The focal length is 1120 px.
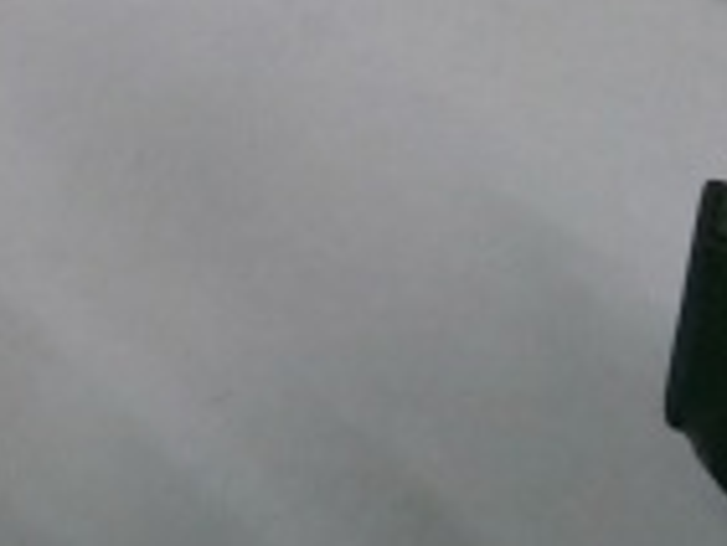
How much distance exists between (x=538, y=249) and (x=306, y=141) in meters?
0.033

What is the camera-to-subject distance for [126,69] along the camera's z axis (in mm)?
156

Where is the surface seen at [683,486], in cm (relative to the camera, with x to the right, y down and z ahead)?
(3.4, 2.3, 13.7)

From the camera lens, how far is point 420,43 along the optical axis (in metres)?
0.165

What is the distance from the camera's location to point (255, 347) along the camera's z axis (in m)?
0.138

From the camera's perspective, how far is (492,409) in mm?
138

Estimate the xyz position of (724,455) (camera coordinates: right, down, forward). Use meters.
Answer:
(0.028, 0.014, 0.098)

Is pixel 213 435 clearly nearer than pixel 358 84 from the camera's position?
Yes

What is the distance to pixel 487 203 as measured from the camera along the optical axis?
0.153 meters

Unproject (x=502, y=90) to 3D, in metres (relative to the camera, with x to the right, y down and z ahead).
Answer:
(0.019, -0.026, 0.163)

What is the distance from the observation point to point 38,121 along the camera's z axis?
0.491ft

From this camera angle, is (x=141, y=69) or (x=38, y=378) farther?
(x=141, y=69)

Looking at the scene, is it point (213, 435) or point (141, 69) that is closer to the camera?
point (213, 435)

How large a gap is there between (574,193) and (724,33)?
1.53 inches

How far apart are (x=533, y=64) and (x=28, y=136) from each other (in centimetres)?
7.2

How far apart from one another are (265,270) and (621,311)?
1.71 inches

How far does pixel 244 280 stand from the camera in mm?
142

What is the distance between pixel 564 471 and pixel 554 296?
0.022 meters

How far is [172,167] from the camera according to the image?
0.149 m

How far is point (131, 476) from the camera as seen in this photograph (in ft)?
0.418
